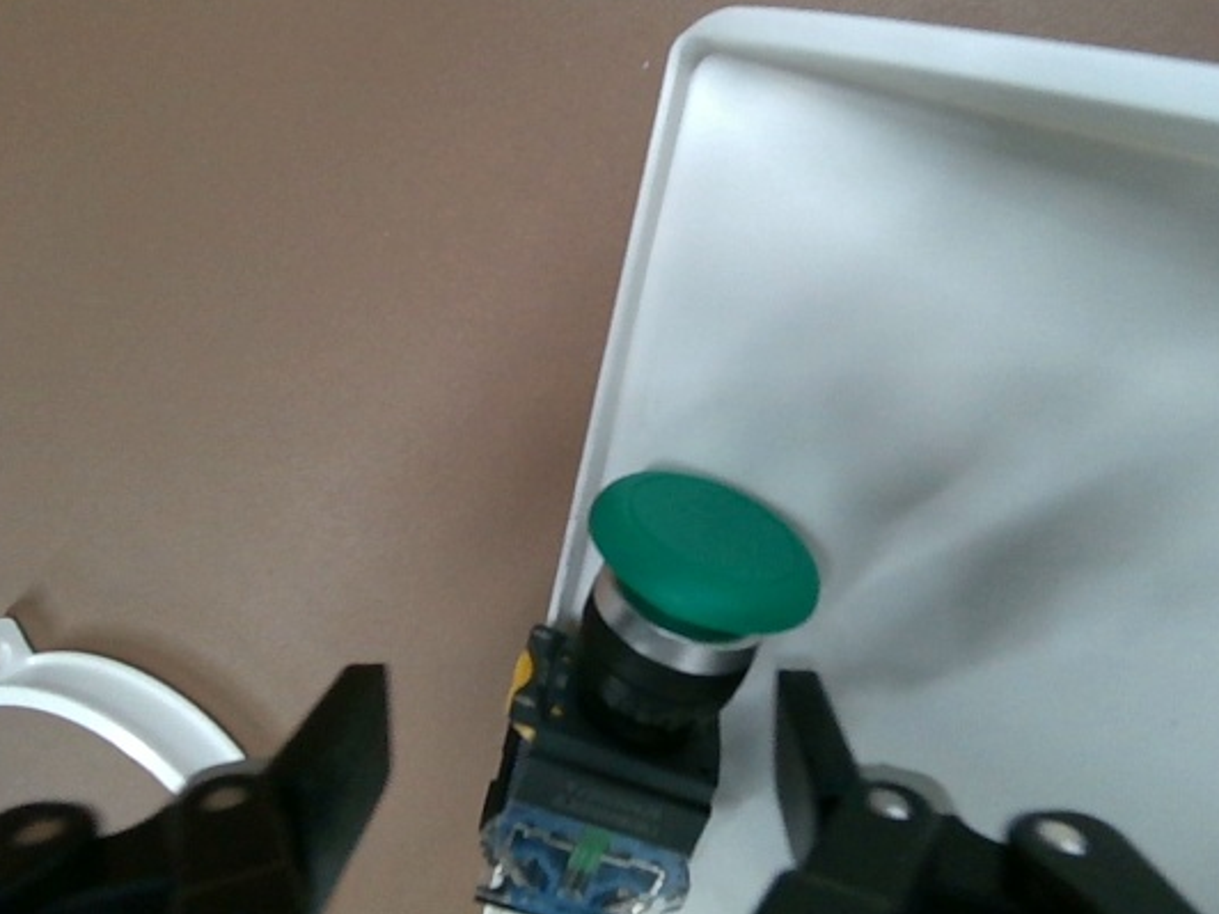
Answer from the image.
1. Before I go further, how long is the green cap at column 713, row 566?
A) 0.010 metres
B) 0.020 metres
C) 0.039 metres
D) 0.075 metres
C
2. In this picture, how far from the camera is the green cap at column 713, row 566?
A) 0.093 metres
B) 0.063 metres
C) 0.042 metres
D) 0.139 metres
D
